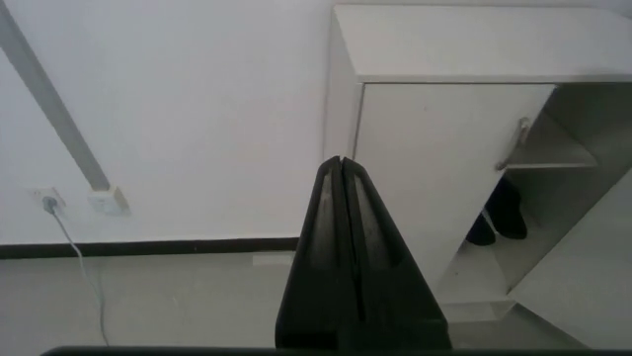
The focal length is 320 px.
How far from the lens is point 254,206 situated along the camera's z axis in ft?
2.690

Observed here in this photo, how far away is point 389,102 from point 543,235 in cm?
51.5

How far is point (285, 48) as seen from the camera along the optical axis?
22.22 inches

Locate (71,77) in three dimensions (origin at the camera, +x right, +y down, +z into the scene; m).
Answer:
(-0.430, -0.186, 0.565)

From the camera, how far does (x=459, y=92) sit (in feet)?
1.178

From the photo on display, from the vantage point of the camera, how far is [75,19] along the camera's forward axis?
506 millimetres

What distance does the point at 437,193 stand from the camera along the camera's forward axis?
0.475 m

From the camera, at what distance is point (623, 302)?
57.0 cm

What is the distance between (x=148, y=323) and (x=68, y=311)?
0.679ft

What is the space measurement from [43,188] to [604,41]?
108.4 centimetres

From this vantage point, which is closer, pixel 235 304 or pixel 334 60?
pixel 334 60

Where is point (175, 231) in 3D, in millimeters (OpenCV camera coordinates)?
(-373, 131, 862)

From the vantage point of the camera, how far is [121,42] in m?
0.534

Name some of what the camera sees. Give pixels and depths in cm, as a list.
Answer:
- metal handle (512, 143): 41.6 cm
- shelf (553, 157): 54.5 cm
- cabinet (445, 169): 44.1 cm

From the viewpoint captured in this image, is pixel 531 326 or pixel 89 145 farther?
pixel 531 326

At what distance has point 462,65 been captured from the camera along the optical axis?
35.9 cm

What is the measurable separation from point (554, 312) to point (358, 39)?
724 millimetres

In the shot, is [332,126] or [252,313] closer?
[332,126]
